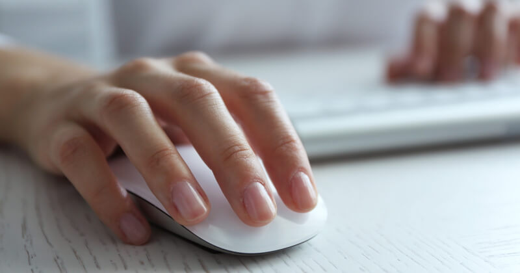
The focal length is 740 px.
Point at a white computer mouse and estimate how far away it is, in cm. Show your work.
Position in the image: (223, 214)
Edges: (112, 169), (314, 235)
Size in pixels = √((314 - 112)² + (235 - 169)²) = 213 px
Actual size ≈ 8.0 cm
Depth = focal length × actual size / size in pixels = 740 × 8.0 / 213 = 27.8 cm
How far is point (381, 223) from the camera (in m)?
0.30
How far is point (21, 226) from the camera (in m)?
0.30
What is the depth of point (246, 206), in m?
0.27
